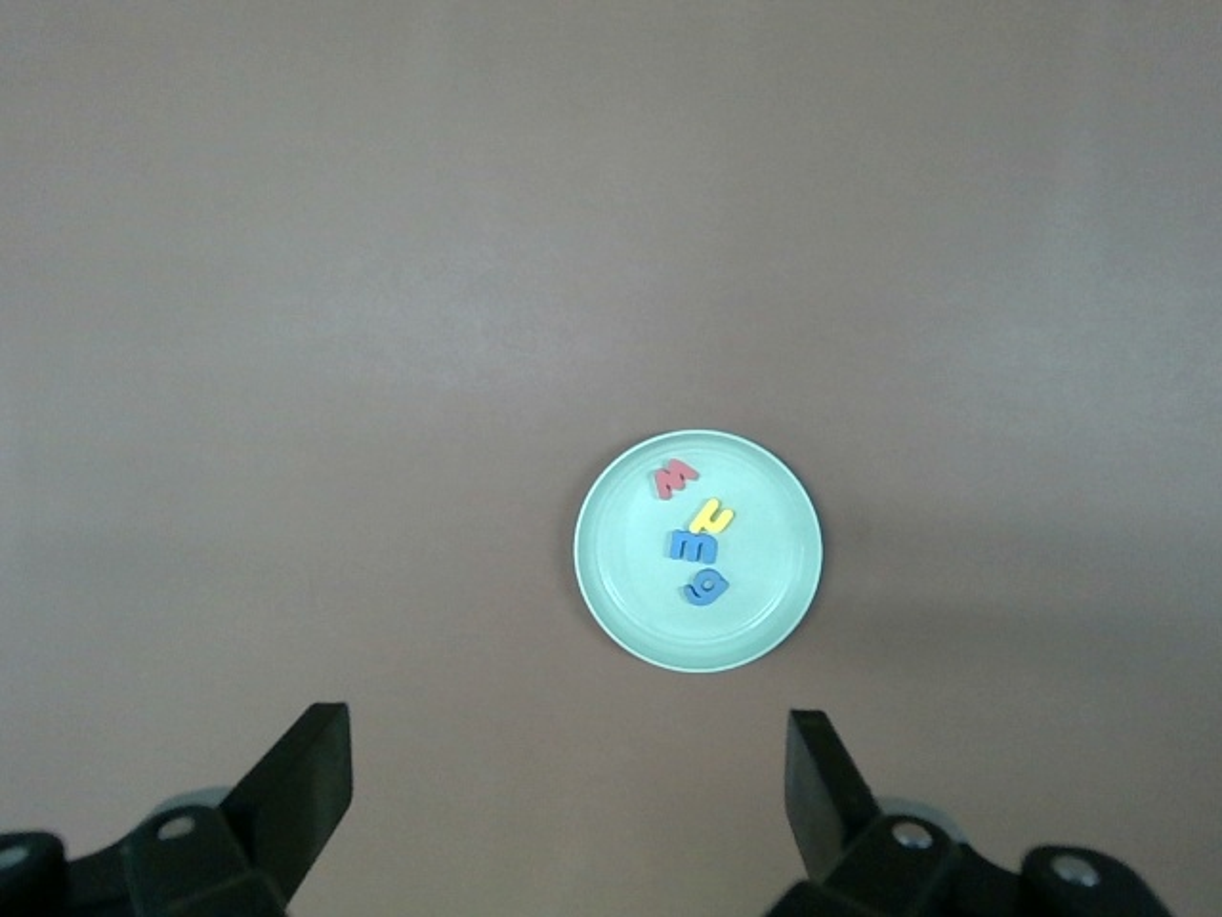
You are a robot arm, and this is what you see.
I'm wondering whether the blue plate at x=701, y=600 is less wide than 10 cm.
No.
